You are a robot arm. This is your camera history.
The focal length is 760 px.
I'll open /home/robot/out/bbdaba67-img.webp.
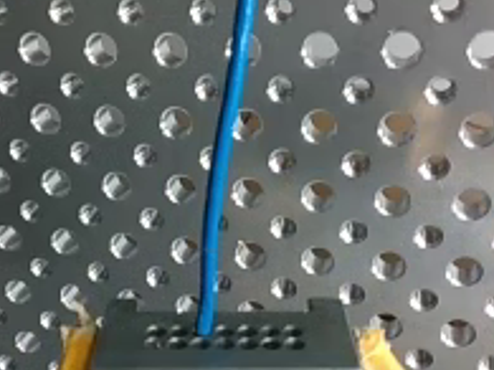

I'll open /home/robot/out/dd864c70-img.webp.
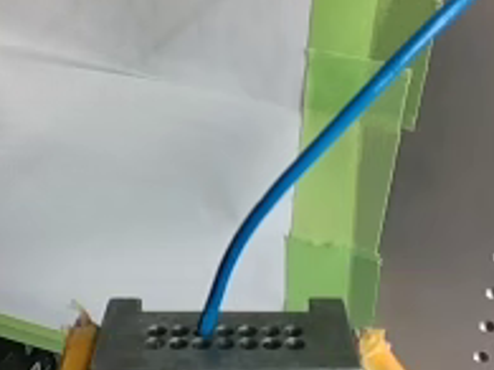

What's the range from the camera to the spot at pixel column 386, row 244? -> Roughly 32.9 cm from the viewpoint.
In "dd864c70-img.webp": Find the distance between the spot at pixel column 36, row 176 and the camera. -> Around 39.8 cm.
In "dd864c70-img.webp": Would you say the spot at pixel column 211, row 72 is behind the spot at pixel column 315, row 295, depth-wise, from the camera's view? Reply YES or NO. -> NO
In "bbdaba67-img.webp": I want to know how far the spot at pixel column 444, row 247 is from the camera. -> Approximately 21.1 cm.
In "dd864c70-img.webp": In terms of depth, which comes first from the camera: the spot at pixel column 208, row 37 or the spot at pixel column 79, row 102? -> It's the spot at pixel column 208, row 37.
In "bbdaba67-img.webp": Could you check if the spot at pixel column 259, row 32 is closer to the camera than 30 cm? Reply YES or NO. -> YES
